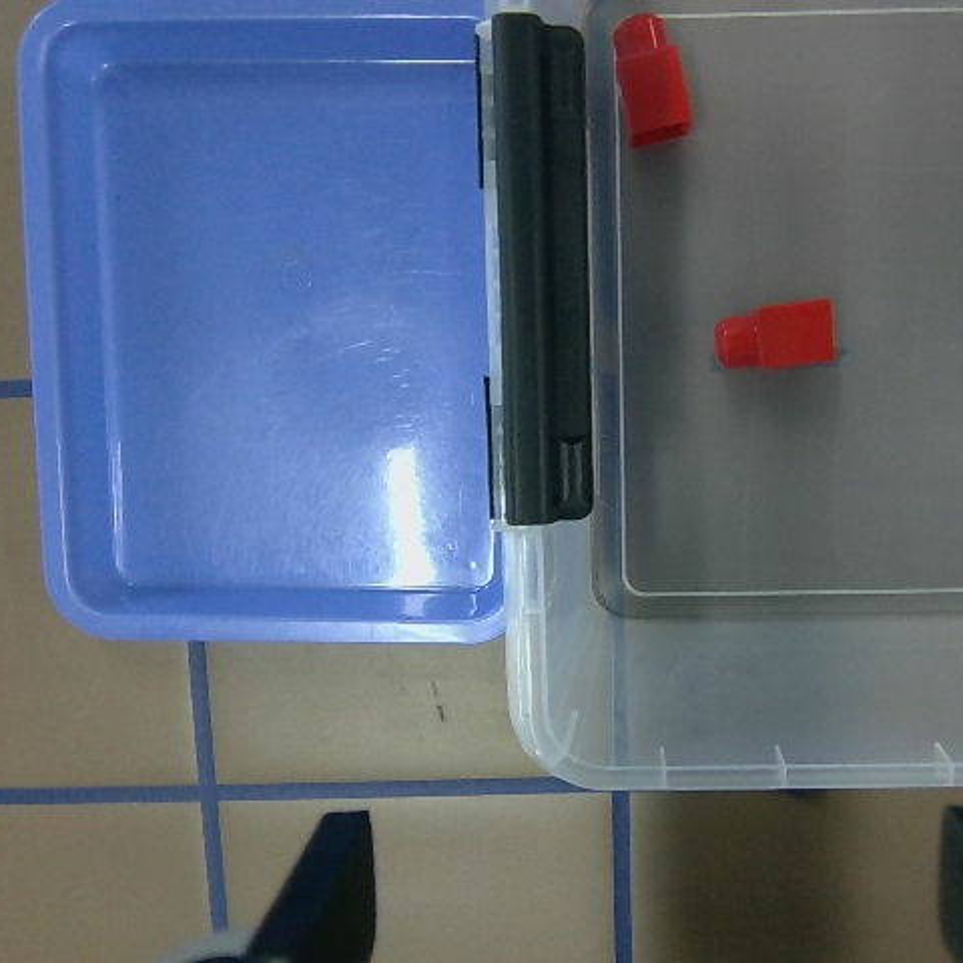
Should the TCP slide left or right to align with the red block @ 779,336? Right.
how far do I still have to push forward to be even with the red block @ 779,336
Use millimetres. 316 mm.
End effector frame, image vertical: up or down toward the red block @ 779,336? Up.
